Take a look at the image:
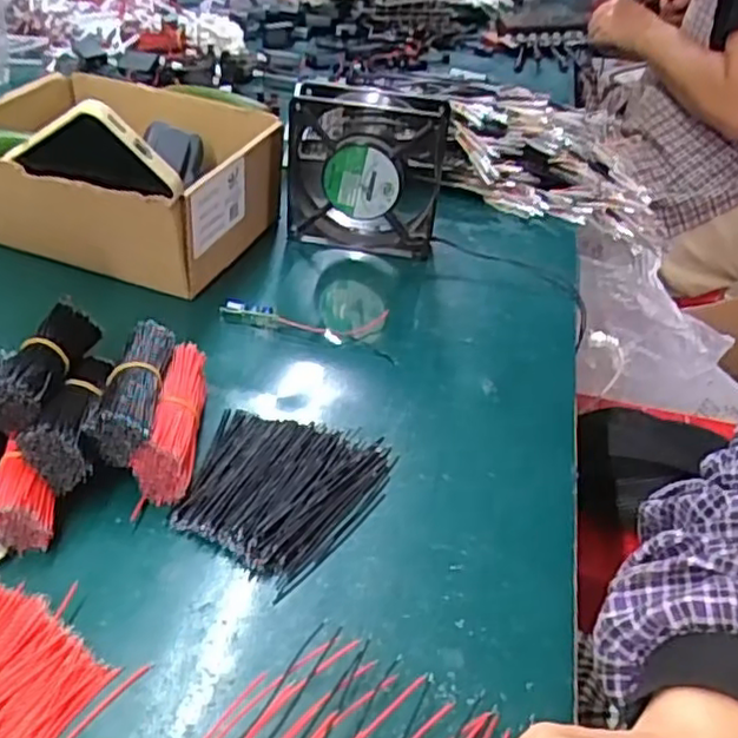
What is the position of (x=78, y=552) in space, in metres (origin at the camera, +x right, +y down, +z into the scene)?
(-0.143, 0.090, 0.363)

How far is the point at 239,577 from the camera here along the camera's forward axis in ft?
1.18

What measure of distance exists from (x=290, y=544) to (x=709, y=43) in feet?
3.24

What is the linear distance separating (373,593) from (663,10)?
3.859 ft

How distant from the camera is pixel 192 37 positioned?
41.63 inches

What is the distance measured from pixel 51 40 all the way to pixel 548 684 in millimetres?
1030

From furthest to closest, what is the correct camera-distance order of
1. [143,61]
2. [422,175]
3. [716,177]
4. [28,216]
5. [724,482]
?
[716,177]
[143,61]
[422,175]
[28,216]
[724,482]

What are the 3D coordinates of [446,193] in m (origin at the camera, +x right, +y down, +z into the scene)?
(0.072, -0.165, 0.723)

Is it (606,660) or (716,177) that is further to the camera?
(716,177)

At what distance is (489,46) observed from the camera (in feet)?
3.96

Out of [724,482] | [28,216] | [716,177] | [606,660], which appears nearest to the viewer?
[606,660]

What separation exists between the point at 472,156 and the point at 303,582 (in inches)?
18.88

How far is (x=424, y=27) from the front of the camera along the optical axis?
1.20 metres

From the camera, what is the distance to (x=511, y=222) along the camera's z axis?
27.65 inches

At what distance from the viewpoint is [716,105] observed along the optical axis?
1.00 m

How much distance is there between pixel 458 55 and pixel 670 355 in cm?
55.0

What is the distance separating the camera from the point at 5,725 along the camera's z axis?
11.32 inches

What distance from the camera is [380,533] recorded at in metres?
0.39

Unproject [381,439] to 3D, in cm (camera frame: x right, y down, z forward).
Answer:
(0.7, 4.2, 44.5)

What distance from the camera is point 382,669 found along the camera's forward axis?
323mm

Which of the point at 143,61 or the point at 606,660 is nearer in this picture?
the point at 606,660

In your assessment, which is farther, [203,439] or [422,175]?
[422,175]

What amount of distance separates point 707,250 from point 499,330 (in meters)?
0.72
